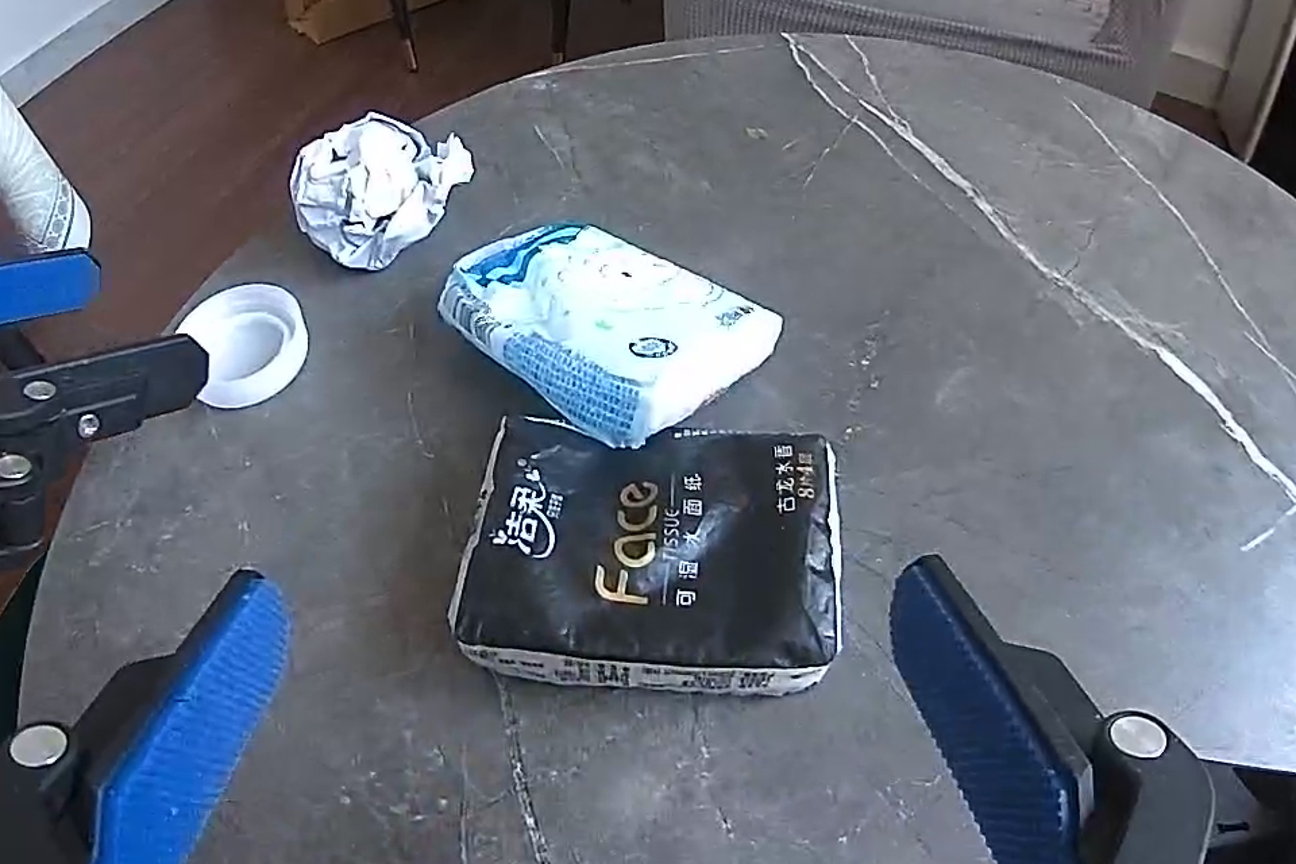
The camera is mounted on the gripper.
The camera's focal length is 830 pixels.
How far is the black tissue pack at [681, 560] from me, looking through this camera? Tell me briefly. 154 millimetres.
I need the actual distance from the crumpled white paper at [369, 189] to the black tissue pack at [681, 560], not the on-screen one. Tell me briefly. The distance is about 140 millimetres.
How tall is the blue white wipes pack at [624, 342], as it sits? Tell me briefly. It stands 31 millimetres high.
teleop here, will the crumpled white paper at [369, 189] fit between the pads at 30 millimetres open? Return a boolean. False
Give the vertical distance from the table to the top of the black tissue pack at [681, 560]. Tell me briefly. It reaches 24 millimetres.
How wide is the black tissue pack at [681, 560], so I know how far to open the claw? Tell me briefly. The black tissue pack at [681, 560]: about 72 millimetres.
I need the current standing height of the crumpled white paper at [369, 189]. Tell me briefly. It stands 38 millimetres high.
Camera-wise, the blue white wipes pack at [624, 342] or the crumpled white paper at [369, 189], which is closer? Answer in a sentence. The blue white wipes pack is closer to the camera.
